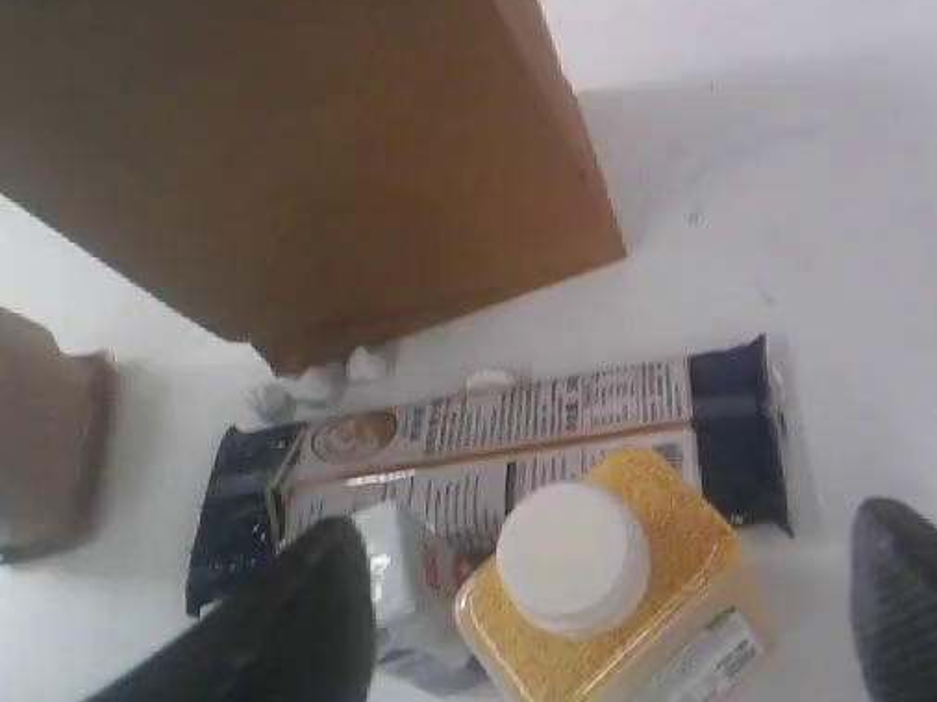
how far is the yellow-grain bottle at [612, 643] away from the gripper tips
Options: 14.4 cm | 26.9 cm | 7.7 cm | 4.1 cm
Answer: 14.4 cm
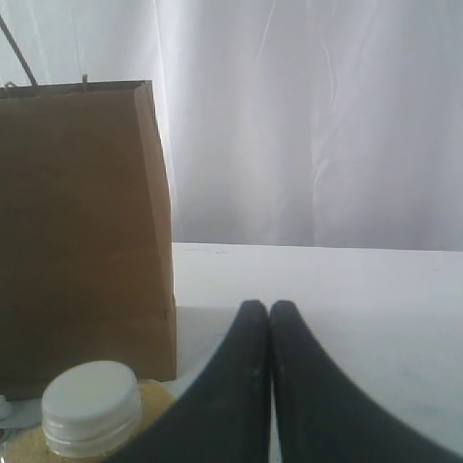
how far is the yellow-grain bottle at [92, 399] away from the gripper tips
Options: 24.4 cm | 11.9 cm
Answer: 11.9 cm
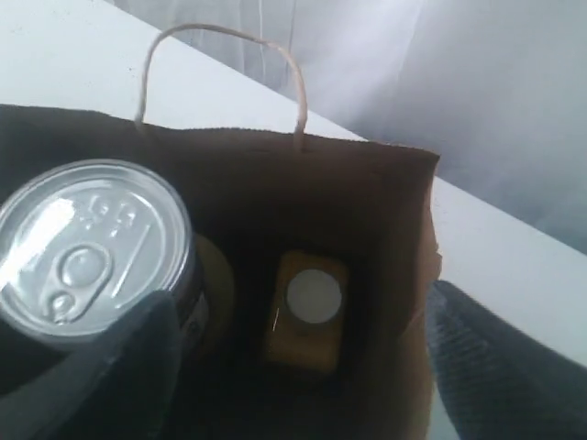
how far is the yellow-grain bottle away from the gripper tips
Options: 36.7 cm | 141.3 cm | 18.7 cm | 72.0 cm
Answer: 18.7 cm
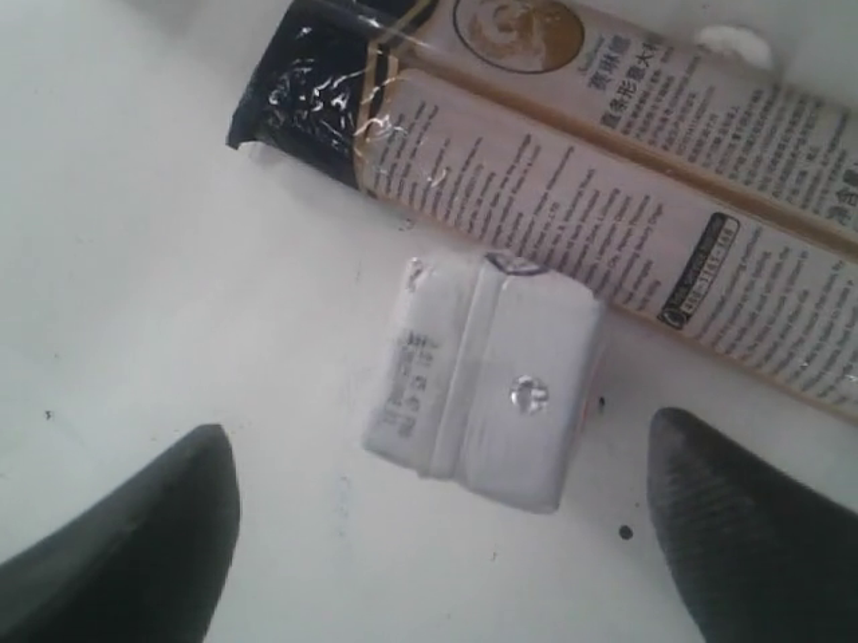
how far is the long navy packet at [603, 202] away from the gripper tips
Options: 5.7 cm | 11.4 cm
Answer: 11.4 cm
